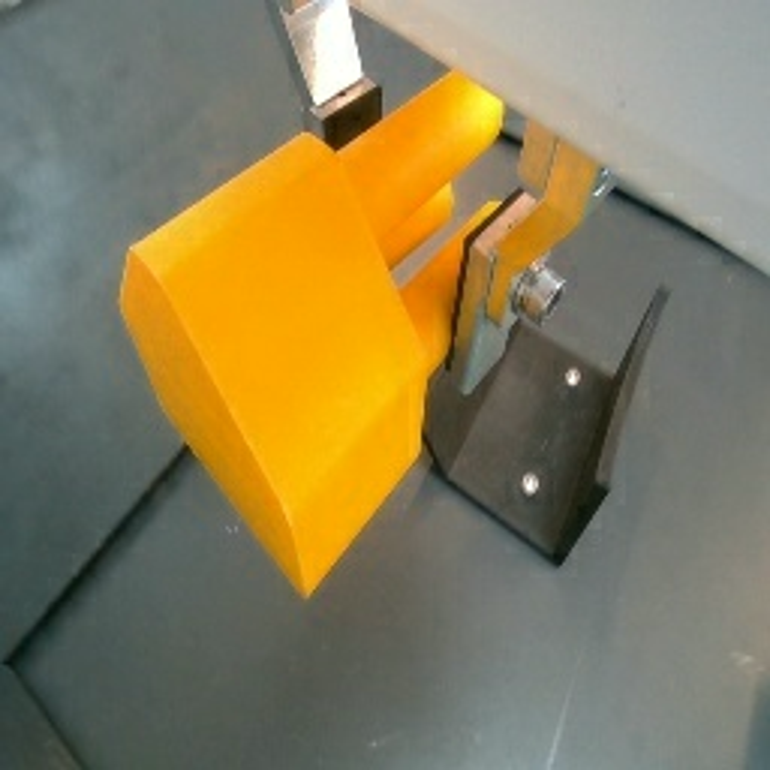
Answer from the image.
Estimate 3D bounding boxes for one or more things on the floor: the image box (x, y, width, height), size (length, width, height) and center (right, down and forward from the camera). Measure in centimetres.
- black metal bracket: [424, 289, 244, 276]; [12.0, 10.0, 6.6]; [9.4, 0.1, 29.7] cm

